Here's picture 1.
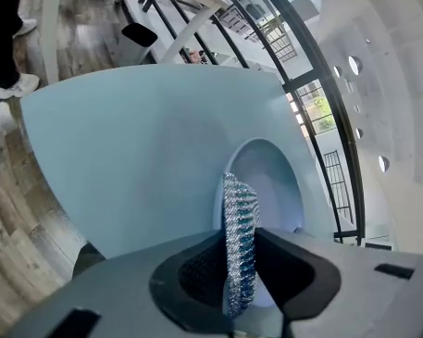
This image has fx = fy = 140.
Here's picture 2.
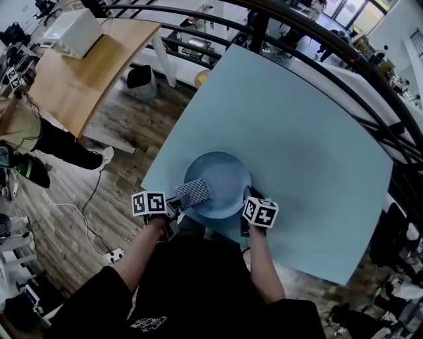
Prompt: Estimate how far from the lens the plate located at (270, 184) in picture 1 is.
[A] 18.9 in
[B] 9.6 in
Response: [B]

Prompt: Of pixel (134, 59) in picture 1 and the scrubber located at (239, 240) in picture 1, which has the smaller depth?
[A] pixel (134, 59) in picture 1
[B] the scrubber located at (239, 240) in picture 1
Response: [B]

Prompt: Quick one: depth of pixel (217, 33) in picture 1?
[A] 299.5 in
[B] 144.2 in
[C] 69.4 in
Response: [C]

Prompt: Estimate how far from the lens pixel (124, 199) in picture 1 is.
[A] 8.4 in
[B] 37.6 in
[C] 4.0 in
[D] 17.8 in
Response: [C]

